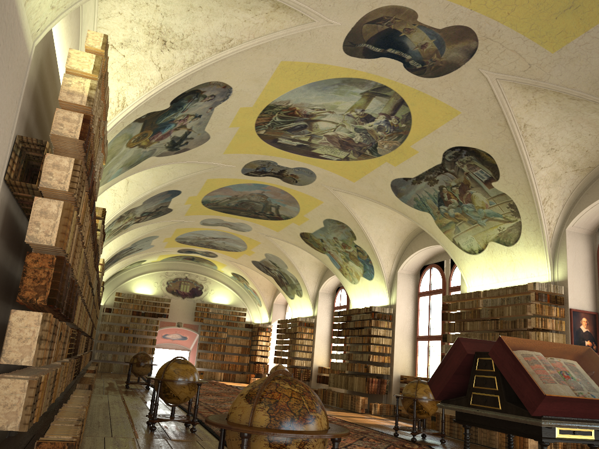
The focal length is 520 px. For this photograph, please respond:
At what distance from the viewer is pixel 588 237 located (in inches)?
506

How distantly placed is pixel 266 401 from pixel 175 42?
22.3 ft

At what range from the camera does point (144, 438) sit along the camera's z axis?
9.06 m

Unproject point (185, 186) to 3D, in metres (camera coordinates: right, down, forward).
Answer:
(-3.87, -1.63, 17.57)

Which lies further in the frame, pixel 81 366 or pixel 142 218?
pixel 142 218

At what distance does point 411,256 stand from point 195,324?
1940cm

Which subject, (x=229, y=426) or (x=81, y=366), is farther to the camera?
(x=81, y=366)

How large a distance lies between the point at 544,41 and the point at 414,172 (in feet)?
18.9

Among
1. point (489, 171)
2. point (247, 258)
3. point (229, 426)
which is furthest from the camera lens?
point (247, 258)

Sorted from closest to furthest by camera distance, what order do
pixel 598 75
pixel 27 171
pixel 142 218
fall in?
1. pixel 27 171
2. pixel 598 75
3. pixel 142 218

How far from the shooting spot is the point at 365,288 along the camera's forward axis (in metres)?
21.5

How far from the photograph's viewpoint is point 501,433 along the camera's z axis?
38.7 feet

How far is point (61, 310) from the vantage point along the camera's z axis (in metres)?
5.85

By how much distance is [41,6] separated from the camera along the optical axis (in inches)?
182

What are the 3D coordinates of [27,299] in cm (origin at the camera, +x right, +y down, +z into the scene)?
(-255, 60, 486)

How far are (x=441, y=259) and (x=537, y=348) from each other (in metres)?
13.7

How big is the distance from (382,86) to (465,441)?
7.68 metres

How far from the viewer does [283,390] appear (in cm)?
437

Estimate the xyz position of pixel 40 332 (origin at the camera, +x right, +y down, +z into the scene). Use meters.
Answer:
(-2.42, 0.91, 4.84)

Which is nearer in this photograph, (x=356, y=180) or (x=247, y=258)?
(x=356, y=180)

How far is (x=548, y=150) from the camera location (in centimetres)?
1158

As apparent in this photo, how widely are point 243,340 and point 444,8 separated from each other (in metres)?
28.5

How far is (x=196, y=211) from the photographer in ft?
71.4
